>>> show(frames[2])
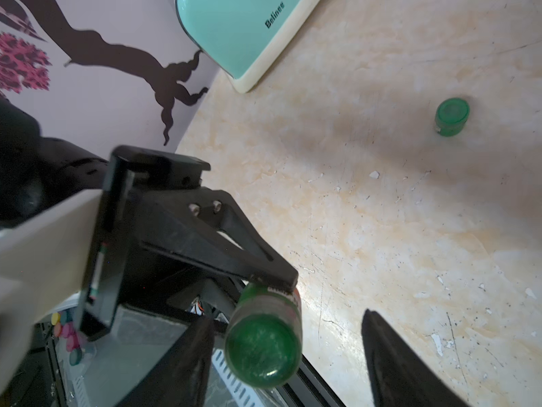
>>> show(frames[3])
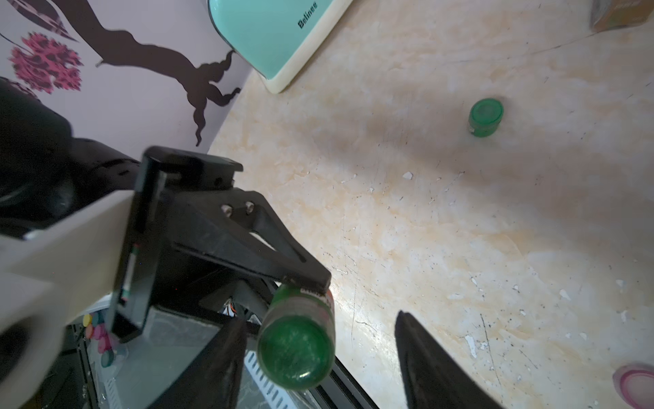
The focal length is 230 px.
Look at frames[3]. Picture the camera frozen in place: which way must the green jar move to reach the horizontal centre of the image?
Left

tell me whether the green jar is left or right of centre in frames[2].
Right

